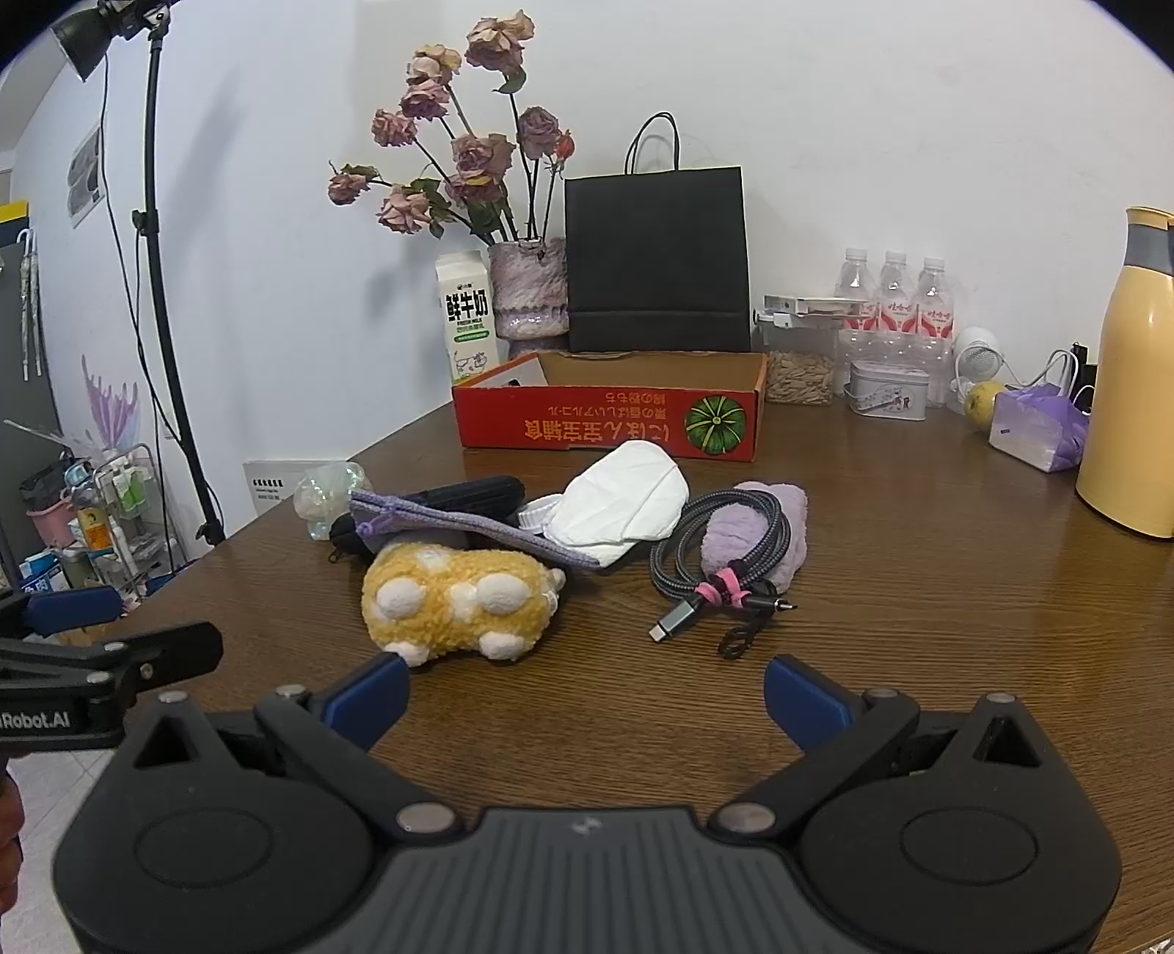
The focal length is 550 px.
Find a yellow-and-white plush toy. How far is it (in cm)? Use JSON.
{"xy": [434, 601], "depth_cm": 26.1}
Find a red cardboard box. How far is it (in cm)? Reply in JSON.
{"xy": [690, 402], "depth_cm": 50.0}
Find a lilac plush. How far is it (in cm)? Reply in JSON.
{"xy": [735, 528], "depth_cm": 31.6}
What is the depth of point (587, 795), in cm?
20.3
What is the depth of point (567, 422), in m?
0.553
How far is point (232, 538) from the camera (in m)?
0.454
